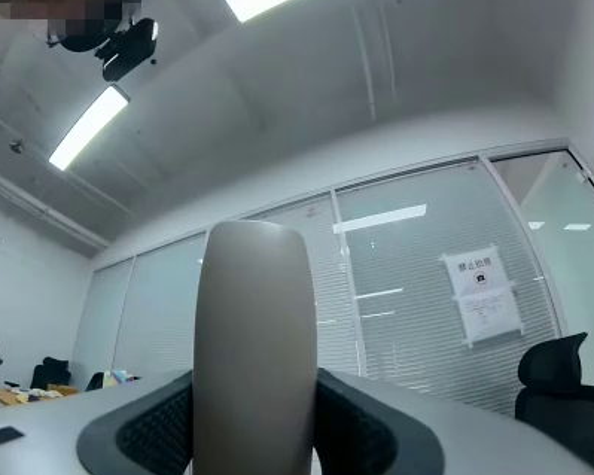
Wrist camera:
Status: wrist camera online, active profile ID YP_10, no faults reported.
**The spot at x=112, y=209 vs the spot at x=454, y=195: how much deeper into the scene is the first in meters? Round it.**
Something like 1.5 m.

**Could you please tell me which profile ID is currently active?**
The active profile ID is YP_10.

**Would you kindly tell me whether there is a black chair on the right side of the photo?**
Yes, there is a black chair on the right side.

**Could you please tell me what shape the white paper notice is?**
Roughly rectangular

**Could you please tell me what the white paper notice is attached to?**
The white paper notice is on the glass partition.

